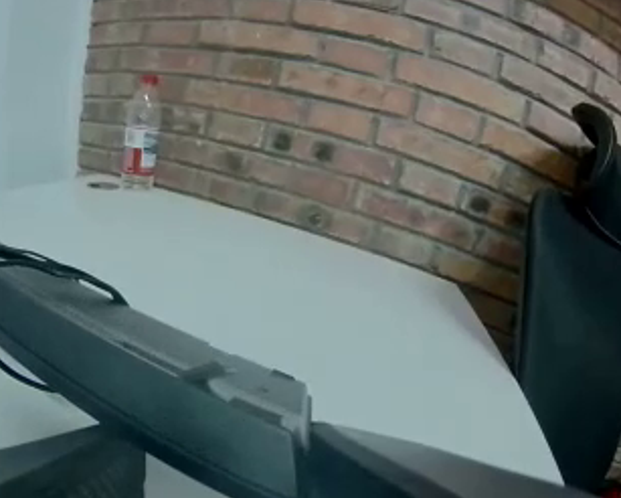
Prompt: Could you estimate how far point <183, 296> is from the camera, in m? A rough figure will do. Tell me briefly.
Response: It's roughly 0.26 metres from the lens.

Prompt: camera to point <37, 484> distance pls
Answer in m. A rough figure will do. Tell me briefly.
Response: 0.03 metres, roughly.

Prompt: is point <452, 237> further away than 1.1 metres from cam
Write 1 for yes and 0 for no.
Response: 0

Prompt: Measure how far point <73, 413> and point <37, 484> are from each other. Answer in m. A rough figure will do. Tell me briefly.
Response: Somewhere around 0.12 metres.

